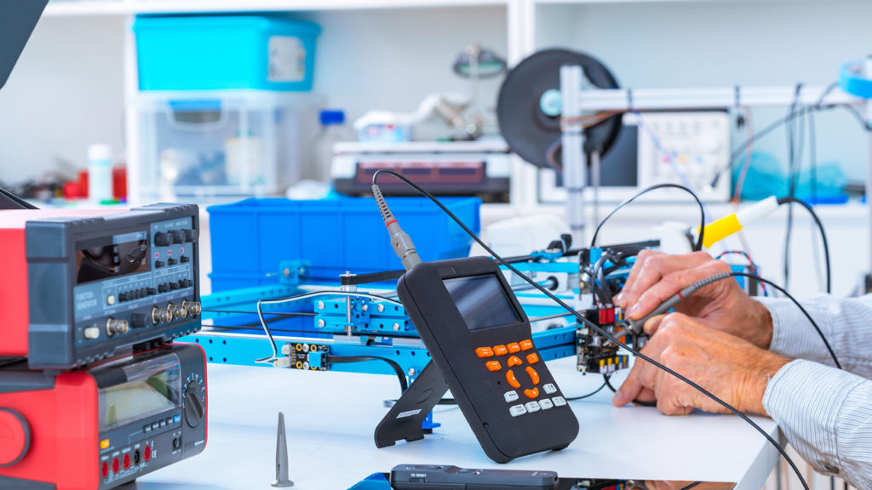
Which is nearer in depth, the digital multimeter @ column 487, row 356 or the blue storage bin @ column 329, row 236?
the digital multimeter
Which is nearer in depth, point column 233, row 23 or point column 70, row 85?
point column 233, row 23
Which is nearer in depth, point column 301, row 59 or point column 571, row 133?
point column 571, row 133
Camera distance of the clear plastic container @ column 219, row 143? [centimeters]
about 322cm
How long would a straight line from the blue storage bin @ column 329, row 236 to the digital multimeter @ column 487, row 356 be? [centimeters]
about 46cm
Measure the straight-line distance from point column 301, row 59 to the clear plastic container @ column 219, row 143. [centimeters]
about 27cm
